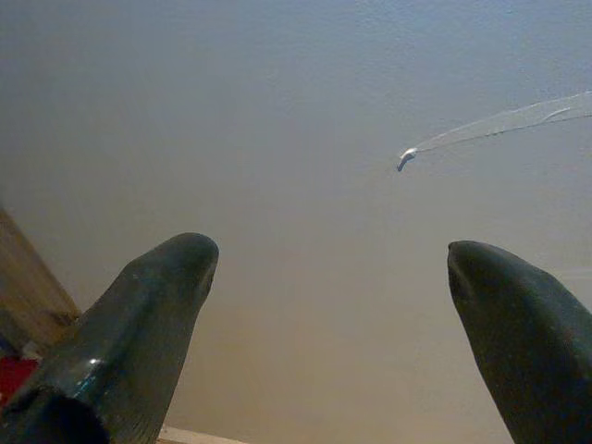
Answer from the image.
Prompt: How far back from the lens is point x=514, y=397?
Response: Somewhere near 7.2 cm.

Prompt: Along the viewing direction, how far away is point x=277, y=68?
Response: It's about 29.8 cm away.

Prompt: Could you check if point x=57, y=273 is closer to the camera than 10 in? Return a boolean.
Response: False

